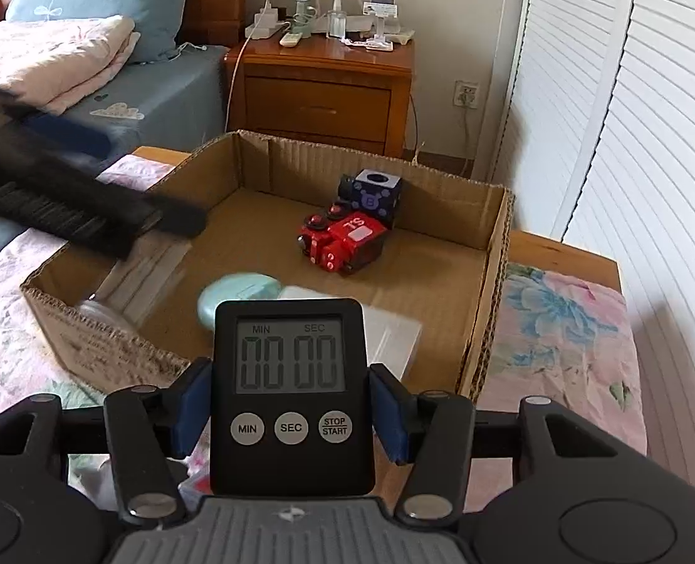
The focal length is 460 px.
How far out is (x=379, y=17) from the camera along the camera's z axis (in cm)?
113.0

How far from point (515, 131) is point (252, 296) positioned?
122.3 centimetres

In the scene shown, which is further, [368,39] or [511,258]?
[368,39]

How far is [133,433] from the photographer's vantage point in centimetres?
7.4

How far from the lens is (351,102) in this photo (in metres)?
1.10

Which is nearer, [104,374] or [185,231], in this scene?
[185,231]

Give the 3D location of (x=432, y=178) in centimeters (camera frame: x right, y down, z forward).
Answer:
(6.9, -8.2, 36.7)

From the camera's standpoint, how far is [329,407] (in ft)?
0.38

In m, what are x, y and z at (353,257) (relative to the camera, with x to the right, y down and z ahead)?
(0.005, -0.018, 0.338)

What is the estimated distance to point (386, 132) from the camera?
3.778ft

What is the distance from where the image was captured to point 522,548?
0.158 feet

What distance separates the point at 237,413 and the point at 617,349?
322 millimetres

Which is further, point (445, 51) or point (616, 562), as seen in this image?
point (445, 51)

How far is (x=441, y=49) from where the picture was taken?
52.72 inches

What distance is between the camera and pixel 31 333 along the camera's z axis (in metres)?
0.29

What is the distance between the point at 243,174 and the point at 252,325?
0.33 meters

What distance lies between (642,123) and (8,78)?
1093 millimetres
